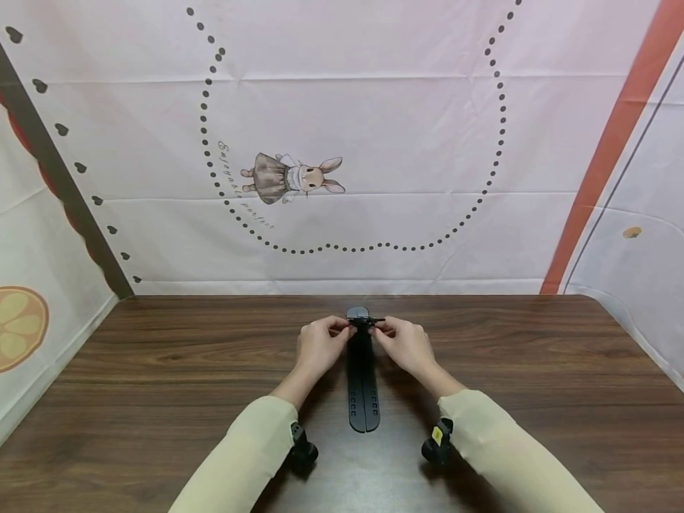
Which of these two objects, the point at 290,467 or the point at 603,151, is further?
the point at 603,151

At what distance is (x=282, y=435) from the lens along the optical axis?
386 mm

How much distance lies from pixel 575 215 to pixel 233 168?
24.31 inches

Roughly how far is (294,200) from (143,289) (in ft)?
1.28

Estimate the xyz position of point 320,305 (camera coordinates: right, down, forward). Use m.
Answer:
(-0.044, 0.111, 0.689)

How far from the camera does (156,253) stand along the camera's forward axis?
2.154ft

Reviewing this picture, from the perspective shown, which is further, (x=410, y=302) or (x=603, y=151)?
(x=410, y=302)

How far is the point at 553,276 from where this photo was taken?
0.68 meters

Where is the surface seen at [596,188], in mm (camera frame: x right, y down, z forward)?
(446, -133, 578)

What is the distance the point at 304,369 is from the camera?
1.476ft

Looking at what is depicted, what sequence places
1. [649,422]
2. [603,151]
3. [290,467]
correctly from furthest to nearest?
1. [603,151]
2. [649,422]
3. [290,467]

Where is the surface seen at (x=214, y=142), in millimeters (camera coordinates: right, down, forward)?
(-199, -197, 534)

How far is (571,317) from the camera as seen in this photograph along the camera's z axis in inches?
25.43

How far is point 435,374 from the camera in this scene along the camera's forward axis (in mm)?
438

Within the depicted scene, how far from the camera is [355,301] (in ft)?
2.27

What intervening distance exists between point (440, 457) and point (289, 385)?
0.20m

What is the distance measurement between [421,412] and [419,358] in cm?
10.0

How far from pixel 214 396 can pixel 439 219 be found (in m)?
0.50

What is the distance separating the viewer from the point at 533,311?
2.161 ft

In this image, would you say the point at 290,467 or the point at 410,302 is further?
the point at 410,302

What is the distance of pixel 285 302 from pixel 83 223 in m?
0.39

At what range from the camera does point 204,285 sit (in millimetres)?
706

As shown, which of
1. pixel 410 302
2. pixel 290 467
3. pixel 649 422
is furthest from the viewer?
pixel 410 302
